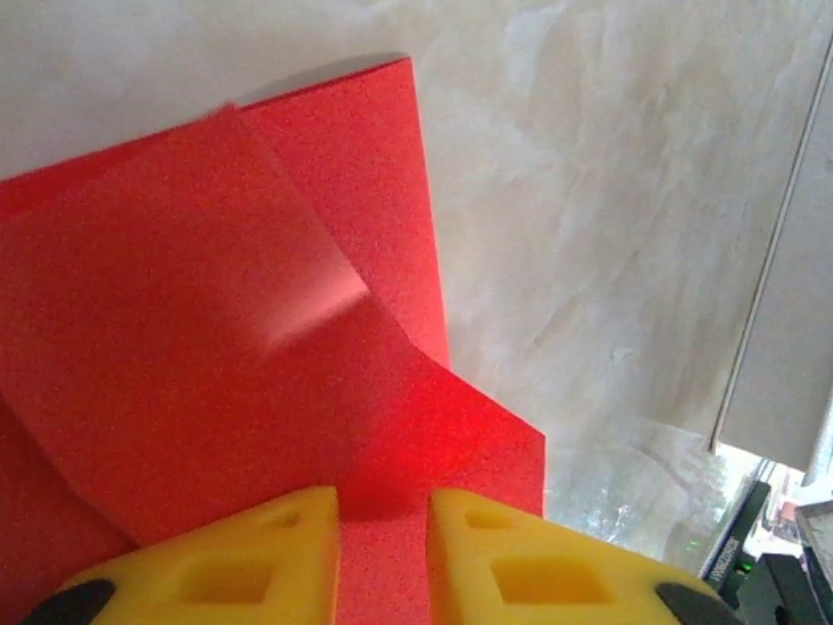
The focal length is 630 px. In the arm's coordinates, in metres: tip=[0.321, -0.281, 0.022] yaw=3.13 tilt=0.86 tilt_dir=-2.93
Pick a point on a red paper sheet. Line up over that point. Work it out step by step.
Red paper sheet: at (162, 310)
Spot straight below the gripper: (363, 508)
Error right in the picture ≈ -0.028 m
Error up in the picture ≈ 0.038 m
Picture right, in the arm's axes = (cos(yaw), sin(yaw)) = (cos(3.13), sin(3.13)) = (-1.000, 0.012)
Picture up, in the arm's axes = (-sin(yaw), cos(yaw)) = (-0.012, -1.000)
Move = error right × picture right + error up × picture up = -0.028 × (-1.000, 0.012) + 0.038 × (-0.012, -1.000) = (0.028, -0.038) m
New position = tip + move = (0.321, -0.281) + (0.028, -0.038) = (0.349, -0.319) m
Distance to move = √(0.028² + (-0.038)²) = 0.047 m
Lined up to begin with (within 0.02 m)? 0.047 ≥ 0.02, so no
